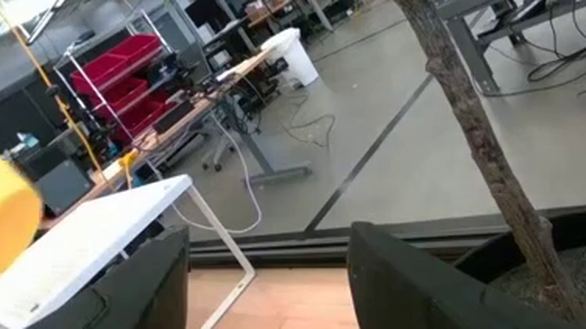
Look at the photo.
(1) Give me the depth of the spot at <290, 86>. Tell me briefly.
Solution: The spot at <290, 86> is at a depth of 14.6 feet.
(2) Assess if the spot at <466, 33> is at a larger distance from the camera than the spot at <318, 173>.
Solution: no
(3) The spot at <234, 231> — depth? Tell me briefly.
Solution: Along the camera's viewing axis, the spot at <234, 231> is 9.8 feet out.
